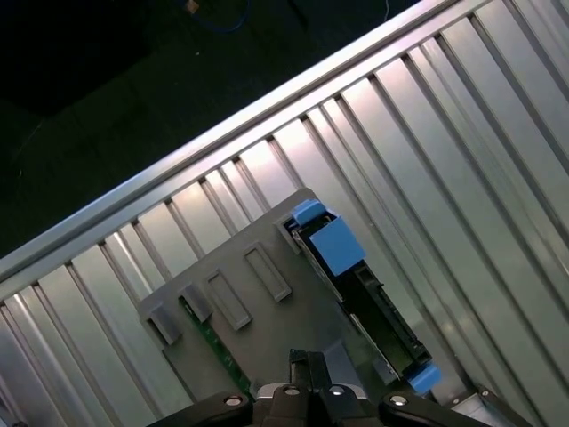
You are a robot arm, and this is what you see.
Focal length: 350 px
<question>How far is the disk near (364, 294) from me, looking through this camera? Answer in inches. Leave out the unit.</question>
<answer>7.6</answer>
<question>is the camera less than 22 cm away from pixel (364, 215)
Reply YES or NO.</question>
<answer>NO</answer>
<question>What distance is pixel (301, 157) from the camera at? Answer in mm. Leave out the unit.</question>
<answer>349</answer>
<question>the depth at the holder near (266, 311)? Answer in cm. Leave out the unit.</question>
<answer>33.5</answer>
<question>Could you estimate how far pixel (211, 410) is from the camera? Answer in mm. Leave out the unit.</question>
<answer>104</answer>
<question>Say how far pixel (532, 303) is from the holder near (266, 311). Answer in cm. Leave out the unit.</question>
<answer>26.4</answer>
